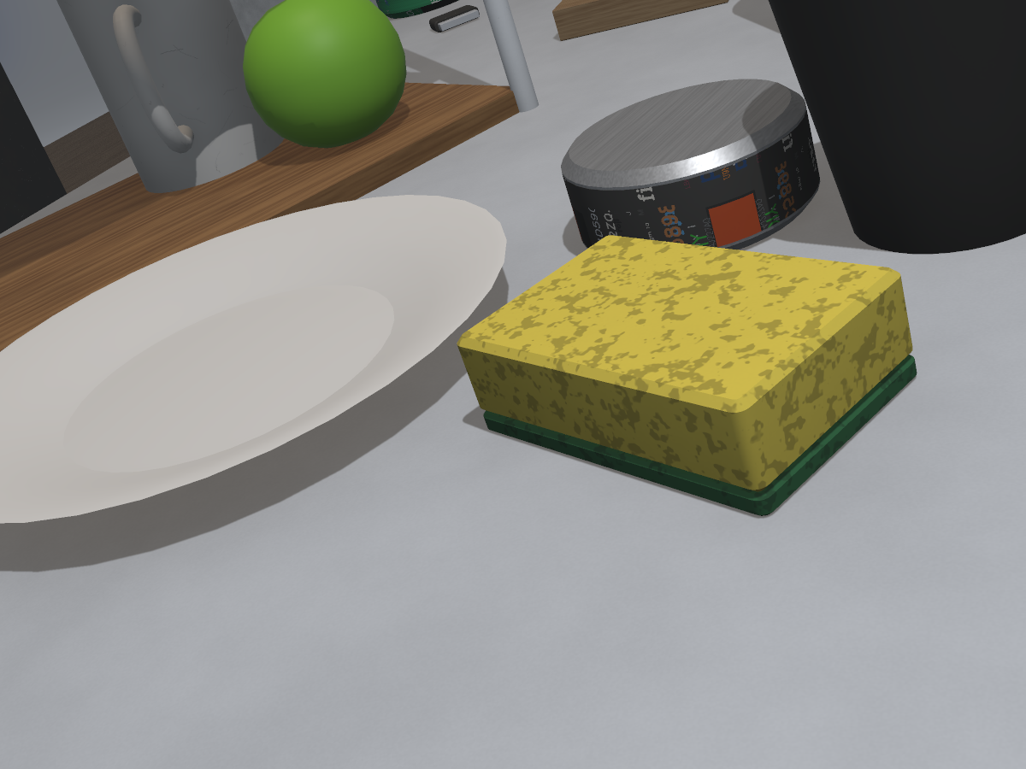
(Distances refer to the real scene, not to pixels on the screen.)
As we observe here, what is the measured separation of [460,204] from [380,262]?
3.8 cm

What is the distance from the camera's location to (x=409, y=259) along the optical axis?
1.464 feet

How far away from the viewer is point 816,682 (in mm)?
221

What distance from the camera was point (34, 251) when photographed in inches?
24.28

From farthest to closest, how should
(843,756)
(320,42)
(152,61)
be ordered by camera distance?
(152,61)
(320,42)
(843,756)

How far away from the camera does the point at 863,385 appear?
281 millimetres

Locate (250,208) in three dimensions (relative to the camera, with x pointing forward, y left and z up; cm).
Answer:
(56.4, 12.4, 8.3)

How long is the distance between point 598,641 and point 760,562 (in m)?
0.039

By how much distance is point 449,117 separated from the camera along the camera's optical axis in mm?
599

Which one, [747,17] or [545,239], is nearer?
[545,239]

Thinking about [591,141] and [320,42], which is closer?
[591,141]

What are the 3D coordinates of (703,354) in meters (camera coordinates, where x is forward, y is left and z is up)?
(0.275, -0.044, 0.007)

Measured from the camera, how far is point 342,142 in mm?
599

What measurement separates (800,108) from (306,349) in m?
0.185

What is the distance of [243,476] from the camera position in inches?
14.12

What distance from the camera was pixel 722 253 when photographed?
0.319 metres

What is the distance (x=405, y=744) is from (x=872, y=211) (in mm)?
210
